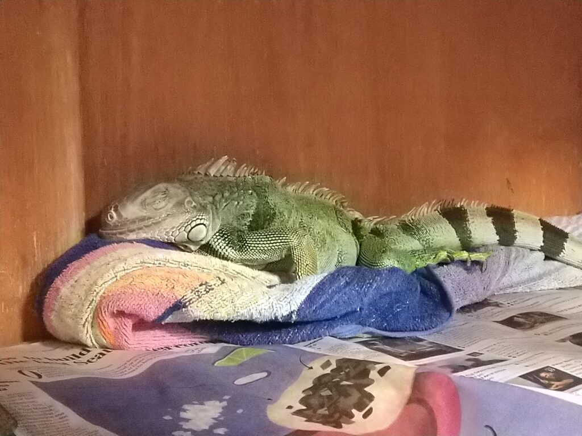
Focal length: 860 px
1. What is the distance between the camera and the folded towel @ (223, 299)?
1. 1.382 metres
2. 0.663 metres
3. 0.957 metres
2.
